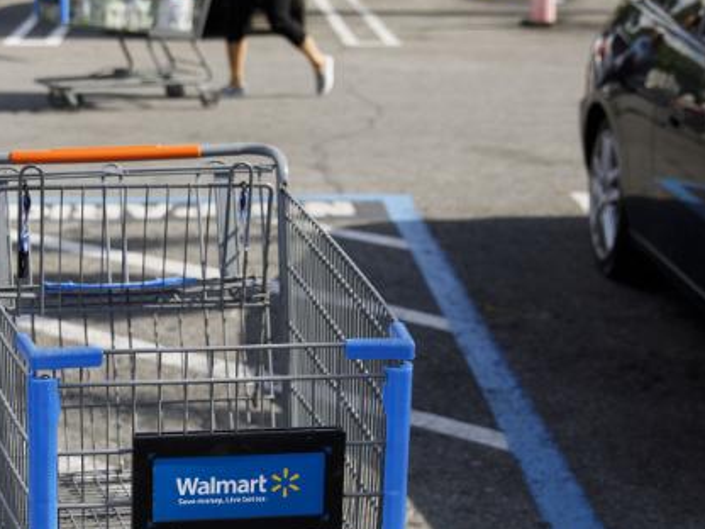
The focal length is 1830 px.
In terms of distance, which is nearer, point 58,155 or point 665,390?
point 58,155

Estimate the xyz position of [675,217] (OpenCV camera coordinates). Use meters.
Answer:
(1.13, -0.16, 6.59)

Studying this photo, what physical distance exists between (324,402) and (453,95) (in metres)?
9.57

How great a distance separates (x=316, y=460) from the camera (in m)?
3.07

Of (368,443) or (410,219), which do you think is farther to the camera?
(410,219)

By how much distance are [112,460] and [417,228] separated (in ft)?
16.9

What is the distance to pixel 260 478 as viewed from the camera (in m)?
3.05

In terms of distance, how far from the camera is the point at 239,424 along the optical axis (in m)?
3.98

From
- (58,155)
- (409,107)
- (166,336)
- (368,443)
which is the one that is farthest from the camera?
(409,107)

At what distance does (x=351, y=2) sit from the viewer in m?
19.5

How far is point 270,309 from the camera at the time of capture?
400 centimetres

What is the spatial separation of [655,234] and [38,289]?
3.50m

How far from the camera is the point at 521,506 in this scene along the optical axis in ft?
17.0

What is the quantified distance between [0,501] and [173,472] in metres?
0.53

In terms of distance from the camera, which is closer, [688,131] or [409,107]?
[688,131]

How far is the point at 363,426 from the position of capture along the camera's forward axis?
10.5 feet

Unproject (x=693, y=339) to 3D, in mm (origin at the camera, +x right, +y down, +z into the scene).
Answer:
(1250, 277, 6887)

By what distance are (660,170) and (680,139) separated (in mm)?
243

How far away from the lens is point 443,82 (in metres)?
13.5

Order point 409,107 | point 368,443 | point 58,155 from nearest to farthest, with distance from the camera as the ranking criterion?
point 368,443, point 58,155, point 409,107

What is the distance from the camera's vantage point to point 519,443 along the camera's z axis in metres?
5.71

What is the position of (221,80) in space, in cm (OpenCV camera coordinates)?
(-94, -132, 1312)

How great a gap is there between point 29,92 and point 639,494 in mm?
8018
